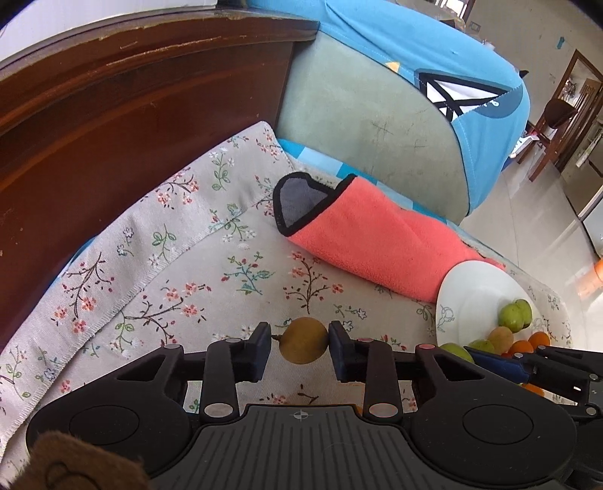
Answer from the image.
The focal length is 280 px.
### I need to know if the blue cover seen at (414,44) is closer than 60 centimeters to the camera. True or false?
true

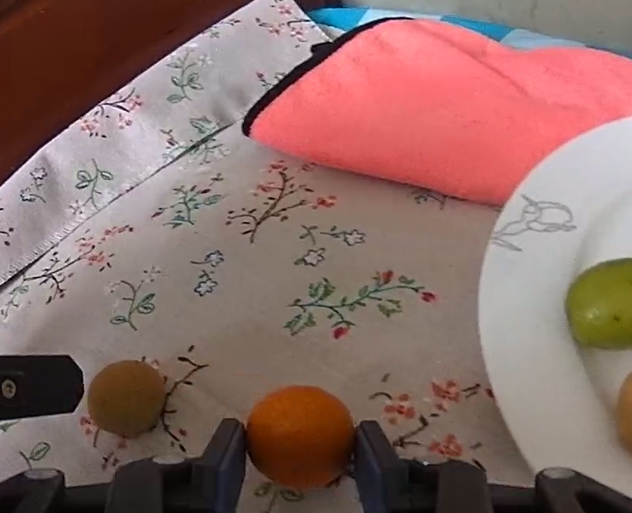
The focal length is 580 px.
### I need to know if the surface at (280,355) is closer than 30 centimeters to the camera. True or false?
true

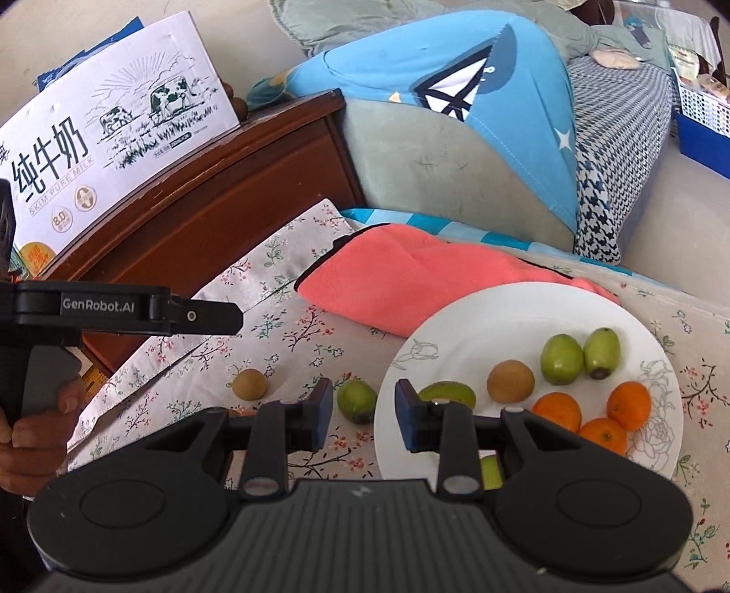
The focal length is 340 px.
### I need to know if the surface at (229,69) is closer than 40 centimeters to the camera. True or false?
false

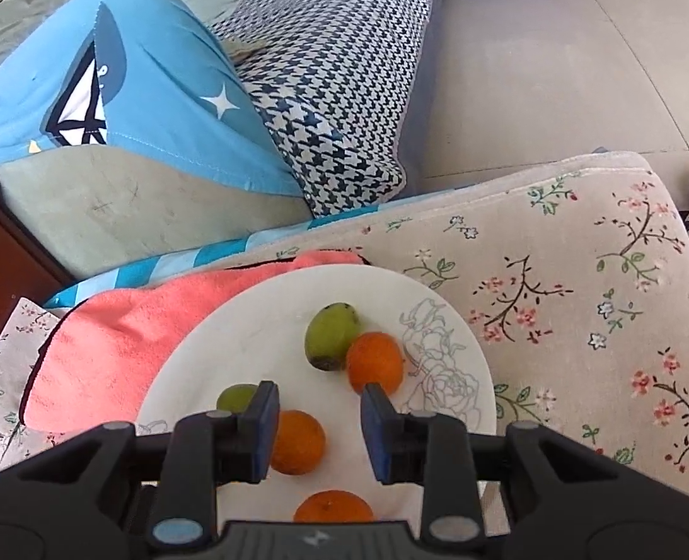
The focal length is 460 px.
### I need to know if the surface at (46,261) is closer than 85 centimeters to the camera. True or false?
true

